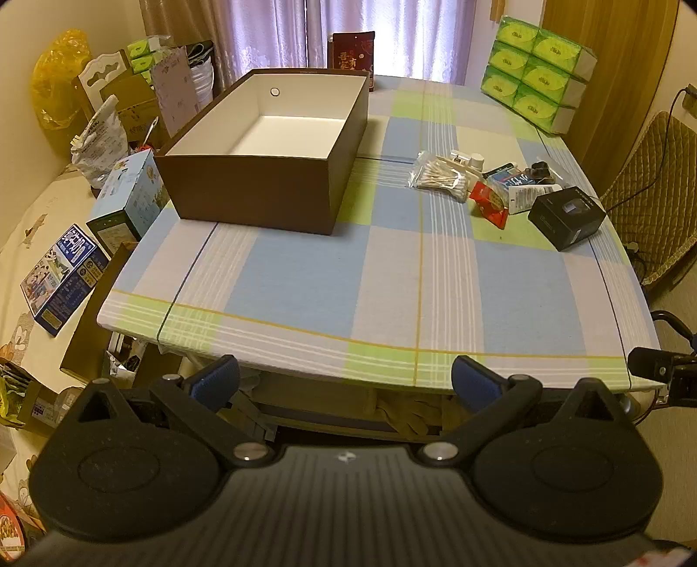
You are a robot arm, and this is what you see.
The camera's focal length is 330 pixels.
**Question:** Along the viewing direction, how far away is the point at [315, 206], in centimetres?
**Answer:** That's 38.8 cm.

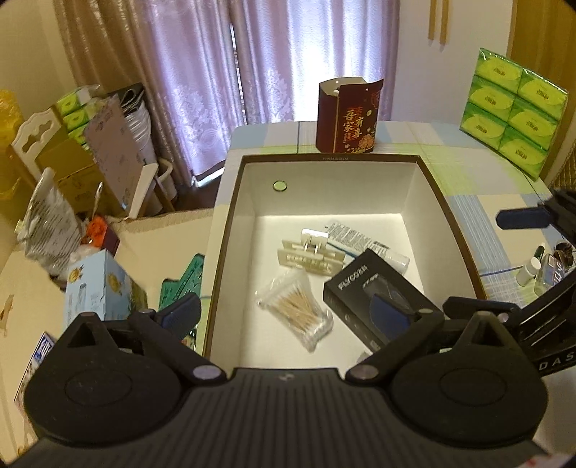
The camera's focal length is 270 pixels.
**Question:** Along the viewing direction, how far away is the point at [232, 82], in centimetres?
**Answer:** That's 124.9 cm.

